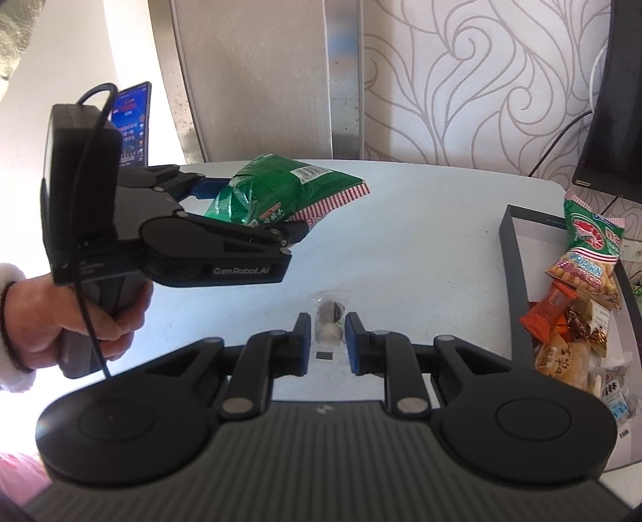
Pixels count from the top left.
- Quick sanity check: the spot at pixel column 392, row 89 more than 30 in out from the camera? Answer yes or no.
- No.
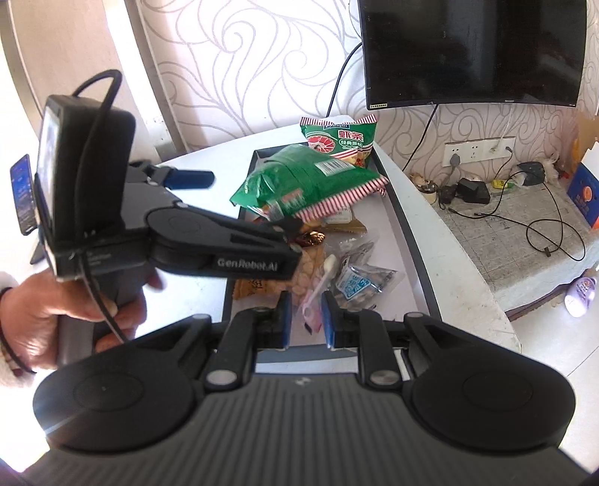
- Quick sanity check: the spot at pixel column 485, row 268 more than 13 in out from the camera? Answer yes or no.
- Yes.
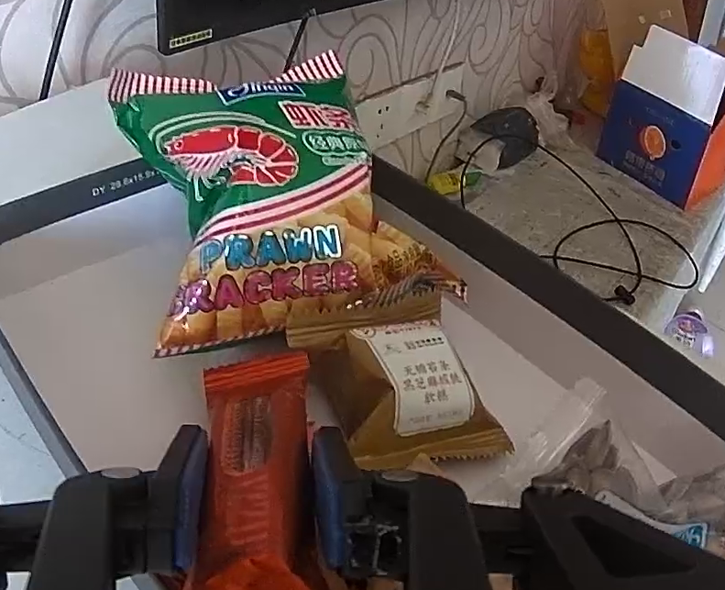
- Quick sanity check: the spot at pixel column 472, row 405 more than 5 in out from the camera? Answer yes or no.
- Yes.
